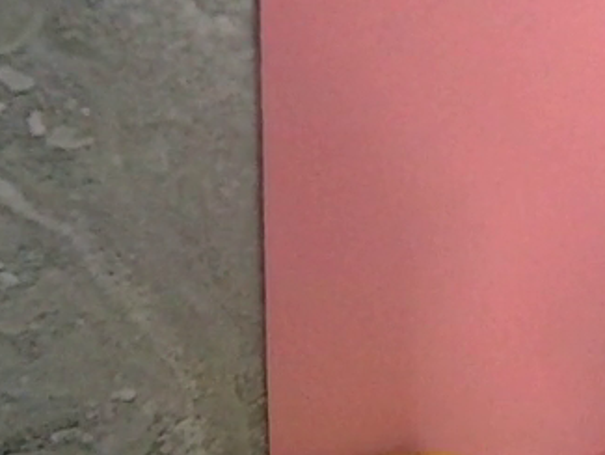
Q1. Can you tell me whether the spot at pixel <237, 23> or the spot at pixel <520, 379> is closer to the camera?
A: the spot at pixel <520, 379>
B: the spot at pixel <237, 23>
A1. B

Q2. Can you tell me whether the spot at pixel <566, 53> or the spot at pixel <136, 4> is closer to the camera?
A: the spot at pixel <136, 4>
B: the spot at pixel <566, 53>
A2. A

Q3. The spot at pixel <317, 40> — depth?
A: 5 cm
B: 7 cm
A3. B

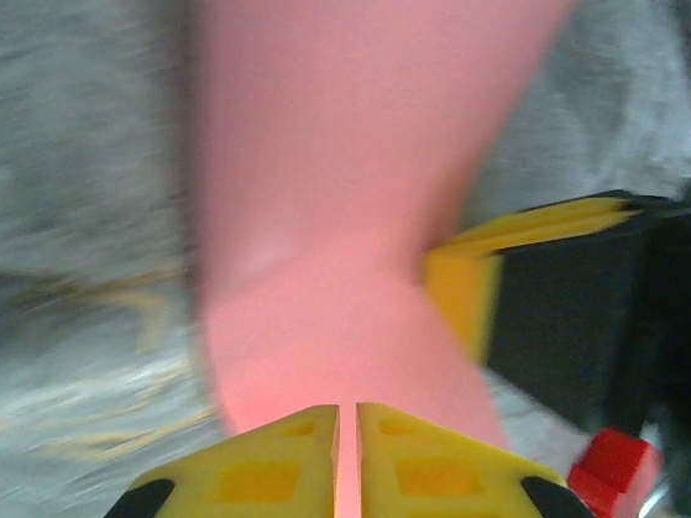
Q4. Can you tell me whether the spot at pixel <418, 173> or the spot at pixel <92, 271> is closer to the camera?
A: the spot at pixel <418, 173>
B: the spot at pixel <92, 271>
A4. B

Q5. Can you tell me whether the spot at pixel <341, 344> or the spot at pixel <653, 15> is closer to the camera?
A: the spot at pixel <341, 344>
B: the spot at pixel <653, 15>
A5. A

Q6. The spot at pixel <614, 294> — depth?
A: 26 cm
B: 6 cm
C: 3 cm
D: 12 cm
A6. D

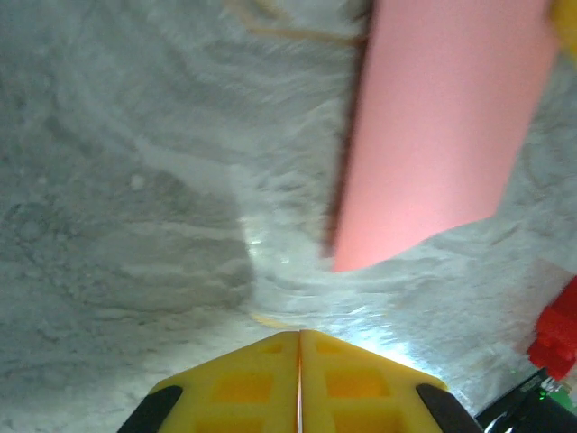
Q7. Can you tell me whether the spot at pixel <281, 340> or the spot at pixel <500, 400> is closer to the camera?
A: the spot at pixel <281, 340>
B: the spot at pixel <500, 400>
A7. A

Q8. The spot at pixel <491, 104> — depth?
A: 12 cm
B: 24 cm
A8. A

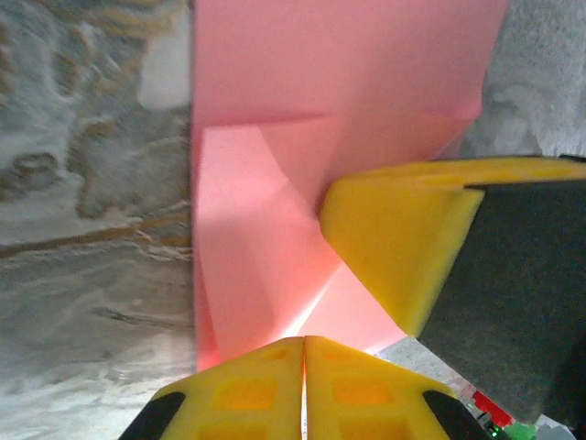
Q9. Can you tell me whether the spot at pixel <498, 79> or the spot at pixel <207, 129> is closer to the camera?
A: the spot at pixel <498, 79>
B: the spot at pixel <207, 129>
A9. B

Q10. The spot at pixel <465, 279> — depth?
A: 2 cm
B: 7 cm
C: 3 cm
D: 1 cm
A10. B

